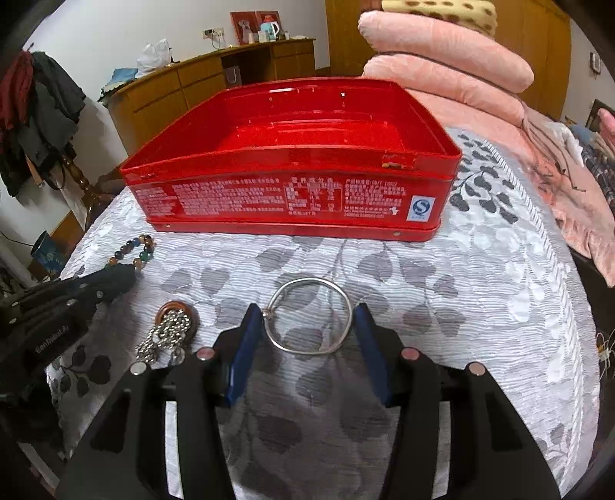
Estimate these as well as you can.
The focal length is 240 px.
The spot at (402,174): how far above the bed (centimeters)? Its height is 5.3cm.
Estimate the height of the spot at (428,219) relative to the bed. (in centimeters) It's 2.1cm up.
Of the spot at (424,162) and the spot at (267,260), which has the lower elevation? It's the spot at (267,260).
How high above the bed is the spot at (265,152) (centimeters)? Its height is 6.5cm.
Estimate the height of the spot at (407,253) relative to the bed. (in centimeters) It's 0.0cm up.
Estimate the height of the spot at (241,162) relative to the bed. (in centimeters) It's 6.1cm up.
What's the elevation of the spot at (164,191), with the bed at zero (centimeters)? Its height is 4.5cm.
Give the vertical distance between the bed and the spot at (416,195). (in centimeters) It's 4.0cm up.
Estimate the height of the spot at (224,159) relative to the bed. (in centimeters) It's 6.3cm up.
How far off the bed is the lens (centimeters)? It's 12.1cm up.
